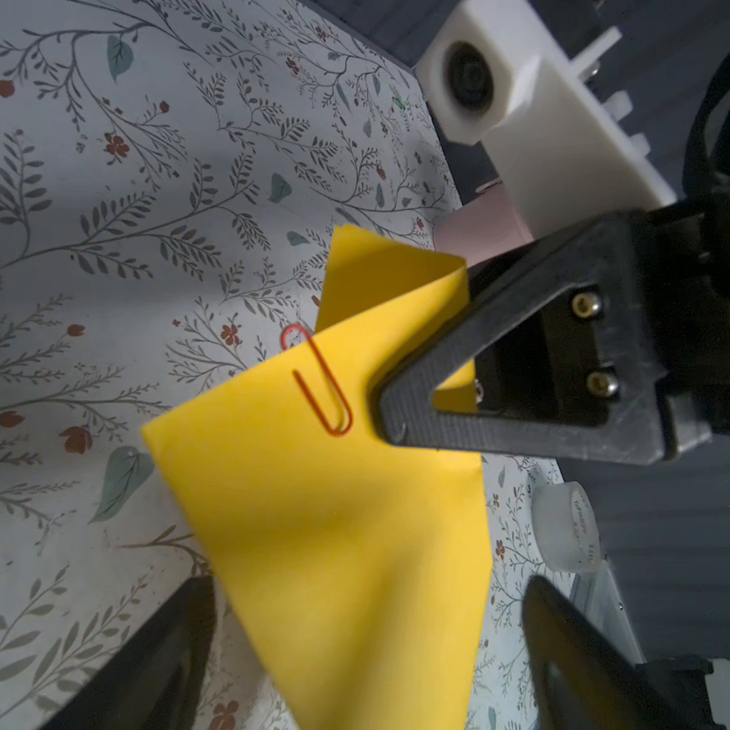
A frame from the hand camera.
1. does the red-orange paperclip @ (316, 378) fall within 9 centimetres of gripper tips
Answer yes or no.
Yes.
